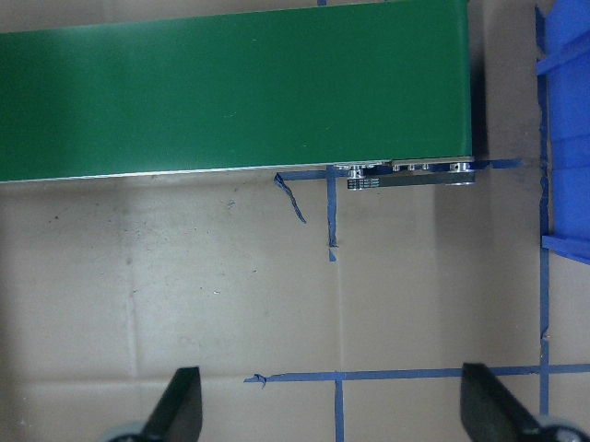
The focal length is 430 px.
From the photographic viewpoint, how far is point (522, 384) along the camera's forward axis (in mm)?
497

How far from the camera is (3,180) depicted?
43.7 cm

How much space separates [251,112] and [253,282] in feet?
0.656

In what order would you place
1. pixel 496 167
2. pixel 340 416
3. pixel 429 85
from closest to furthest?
pixel 429 85
pixel 496 167
pixel 340 416

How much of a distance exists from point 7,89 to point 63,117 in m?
0.065

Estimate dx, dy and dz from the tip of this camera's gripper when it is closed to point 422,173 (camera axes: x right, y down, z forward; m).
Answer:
(0.110, -0.104, 0.262)

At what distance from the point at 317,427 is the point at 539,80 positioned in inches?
18.75

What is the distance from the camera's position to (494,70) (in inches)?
18.59

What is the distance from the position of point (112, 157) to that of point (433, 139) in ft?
1.048

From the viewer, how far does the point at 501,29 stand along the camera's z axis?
46.9 cm

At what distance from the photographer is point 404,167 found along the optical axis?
1.398 feet

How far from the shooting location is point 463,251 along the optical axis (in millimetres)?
490

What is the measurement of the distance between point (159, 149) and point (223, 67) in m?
0.104

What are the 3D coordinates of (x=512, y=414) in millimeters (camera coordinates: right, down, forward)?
(56, 52, 112)

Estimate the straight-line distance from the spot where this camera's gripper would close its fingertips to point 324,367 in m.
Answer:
0.370

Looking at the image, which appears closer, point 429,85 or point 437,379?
point 429,85

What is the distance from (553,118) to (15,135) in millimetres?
569

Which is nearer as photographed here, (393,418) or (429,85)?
(429,85)

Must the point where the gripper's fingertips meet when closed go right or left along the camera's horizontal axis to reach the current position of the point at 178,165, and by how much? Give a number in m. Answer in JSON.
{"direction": "left", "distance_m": 0.133}

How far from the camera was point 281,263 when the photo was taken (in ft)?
1.650

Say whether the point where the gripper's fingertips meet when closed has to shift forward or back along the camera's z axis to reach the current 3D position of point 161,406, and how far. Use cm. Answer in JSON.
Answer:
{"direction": "back", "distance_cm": 4.1}

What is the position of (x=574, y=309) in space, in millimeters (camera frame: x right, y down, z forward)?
(315, 106, 487)

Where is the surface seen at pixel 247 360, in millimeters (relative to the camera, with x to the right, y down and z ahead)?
(-64, 172, 514)

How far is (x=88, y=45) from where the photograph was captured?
1.388 feet

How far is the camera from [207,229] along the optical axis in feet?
1.655

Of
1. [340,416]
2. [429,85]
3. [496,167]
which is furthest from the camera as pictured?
[340,416]
